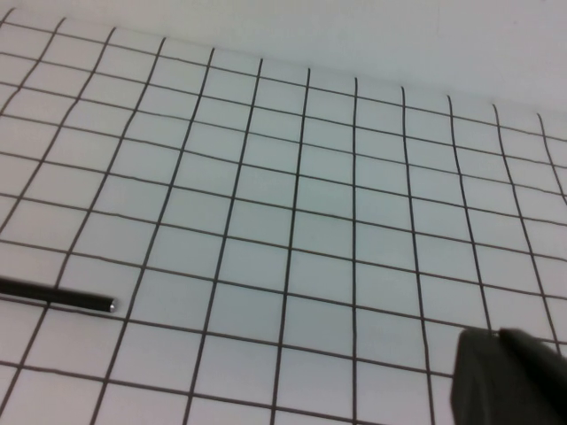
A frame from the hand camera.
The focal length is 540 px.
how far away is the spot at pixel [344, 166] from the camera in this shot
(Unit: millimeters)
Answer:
526 millimeters
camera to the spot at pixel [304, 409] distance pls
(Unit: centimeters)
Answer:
36.3 centimeters
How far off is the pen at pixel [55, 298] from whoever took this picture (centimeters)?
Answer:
37.8 centimeters
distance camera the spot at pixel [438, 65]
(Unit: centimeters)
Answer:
60.1 centimeters
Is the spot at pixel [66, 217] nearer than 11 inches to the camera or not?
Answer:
No
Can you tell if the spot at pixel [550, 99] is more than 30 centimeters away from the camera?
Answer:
Yes
